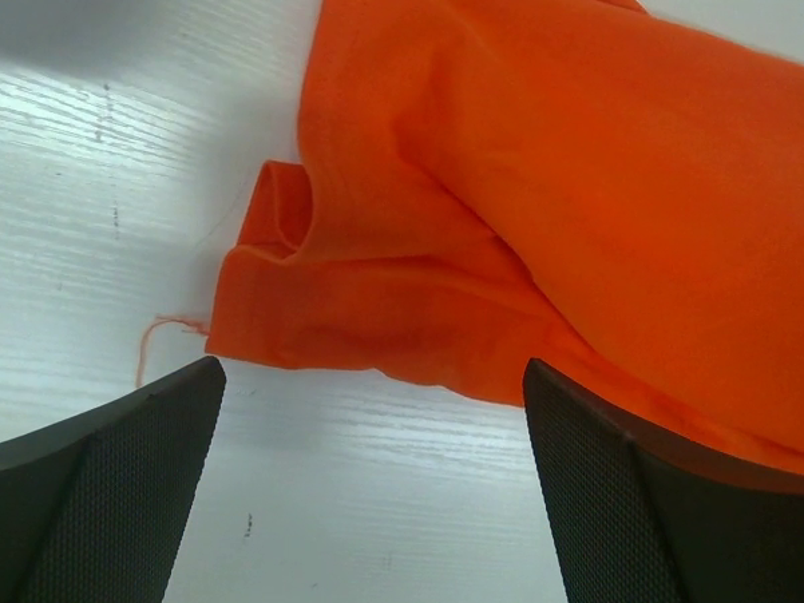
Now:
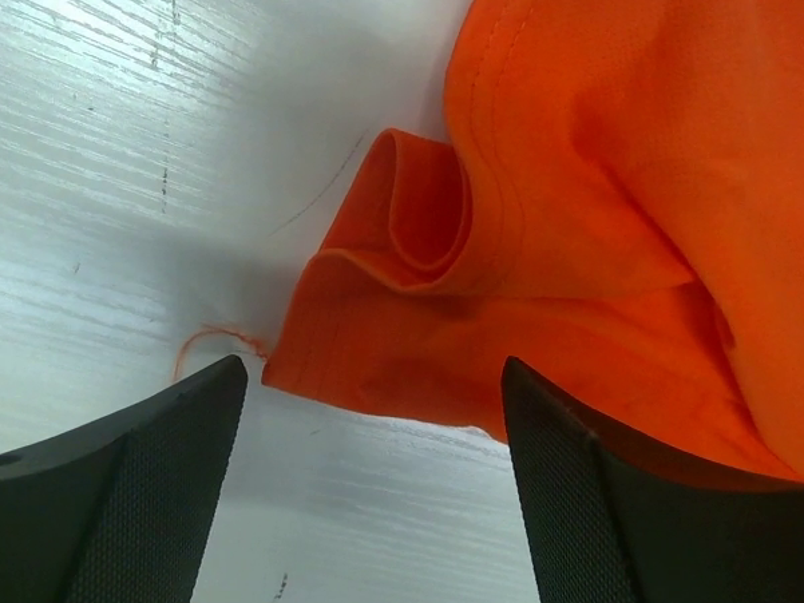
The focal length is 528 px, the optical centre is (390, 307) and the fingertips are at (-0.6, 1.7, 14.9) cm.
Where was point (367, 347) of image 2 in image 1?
[278, 316]
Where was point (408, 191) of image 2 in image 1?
[286, 200]
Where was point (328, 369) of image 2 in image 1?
[251, 336]
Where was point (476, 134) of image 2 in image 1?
[321, 157]
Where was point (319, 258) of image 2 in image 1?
[231, 255]
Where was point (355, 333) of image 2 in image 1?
[267, 306]
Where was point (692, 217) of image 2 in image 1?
[483, 191]
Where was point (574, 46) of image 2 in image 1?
[378, 91]
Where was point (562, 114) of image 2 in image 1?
[378, 135]
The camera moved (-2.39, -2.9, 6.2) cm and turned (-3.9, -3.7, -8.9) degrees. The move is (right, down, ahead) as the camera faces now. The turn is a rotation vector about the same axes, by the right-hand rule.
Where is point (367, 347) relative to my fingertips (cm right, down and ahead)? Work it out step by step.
Match in image 1: (278, 316)
Lens distortion: small
Corrected for the turn = (278, 316) rotated by (3.9, 3.7, 8.9) degrees = (316, 266)
Parallax in y = 266 − 347 = -81 px
Pixels from centre = 266 − 307 = -41 px
Depth = (focal length × move down − pixels from centre × move ahead) ÷ parallax = (528 × (-2.9) − (-41) × 6.2) ÷ (-81) = (-1531.2 − (-254.2)) ÷ (-81) = -1277 ÷ (-81) = 15.8 cm
Right of the camera = (x − centre x) × depth ÷ focal length = (367 − 390) × 15.8 ÷ 528 = -0.7 cm
Down from the camera = (y − centre y) × depth ÷ focal length = (347 − 307) × 15.8 ÷ 528 = 1.2 cm
From the fingertips = (right, down, depth) − fingertips = (-0.7, 1.2, 15.8) − (-0.6, 1.7, 14.9) = (-0.1, -0.5, 0.9) cm
If I closed now, would that point be between the fingertips? maybe
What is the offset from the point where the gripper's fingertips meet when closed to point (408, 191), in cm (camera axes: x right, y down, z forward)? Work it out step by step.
Match in image 1: (286, 200)
Lens distortion: small
Corrected for the turn = (286, 200) rotated by (3.9, 3.7, 8.9) degrees = (340, 151)
Parallax in x = 340 − 408 = -68 px
Pixels from centre = 340 − 390 = -50 px
Depth = (focal length × move right − pixels from centre × move ahead) ÷ parallax = (528 × (-2.39) − (-50) × 6.2) ÷ (-68) = (-1261.92 − (-310)) ÷ (-68) = -951.92 ÷ (-68) = 14.0 cm
Right of the camera = (x − centre x) × depth ÷ focal length = (408 − 390) × 14.0 ÷ 528 = 0.5 cm
Down from the camera = (y − centre y) × depth ÷ focal length = (191 − 307) × 14.0 ÷ 528 = -3.1 cm
From the fingertips = (right, down, depth) − fingertips = (0.5, -3.1, 14.0) − (-0.6, 1.7, 14.9) = (1.1, -4.8, -0.9) cm
If I closed now, would that point be between the fingertips? no
